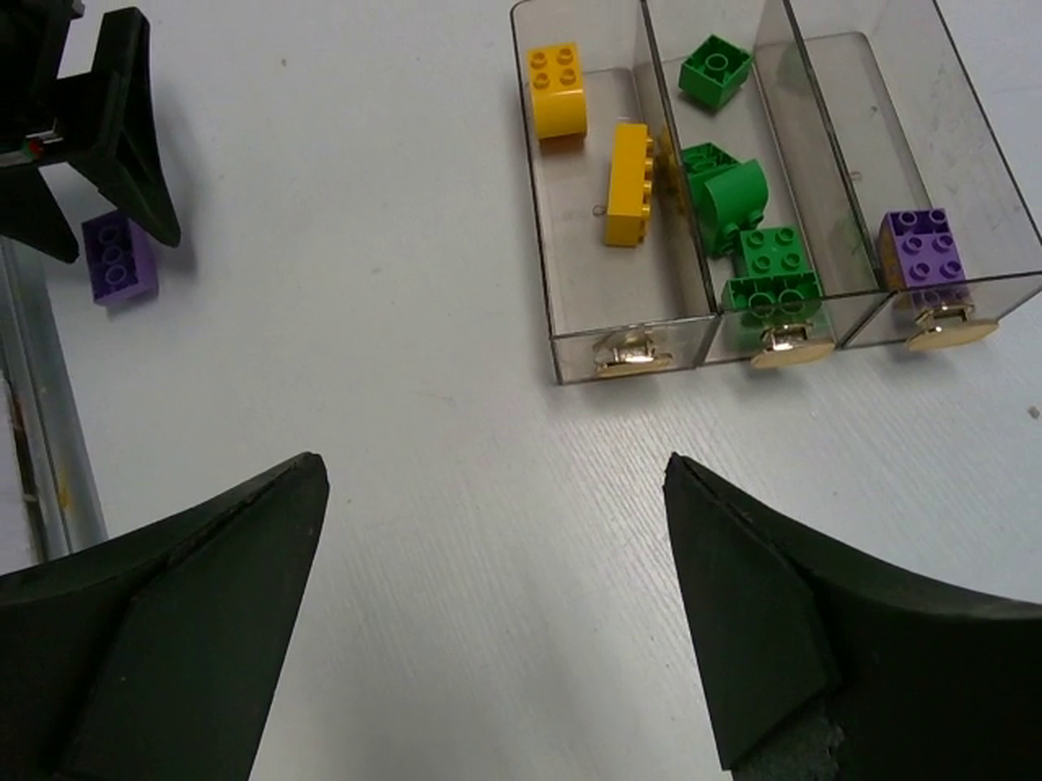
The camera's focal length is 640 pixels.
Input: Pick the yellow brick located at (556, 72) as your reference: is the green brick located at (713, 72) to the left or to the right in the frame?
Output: Right
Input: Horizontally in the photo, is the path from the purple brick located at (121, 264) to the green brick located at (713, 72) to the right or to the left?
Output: Right
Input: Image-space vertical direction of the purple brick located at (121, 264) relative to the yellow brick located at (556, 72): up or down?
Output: Down
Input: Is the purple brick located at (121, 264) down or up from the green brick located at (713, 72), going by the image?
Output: Down
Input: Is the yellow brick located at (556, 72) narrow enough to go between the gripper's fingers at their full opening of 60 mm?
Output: Yes
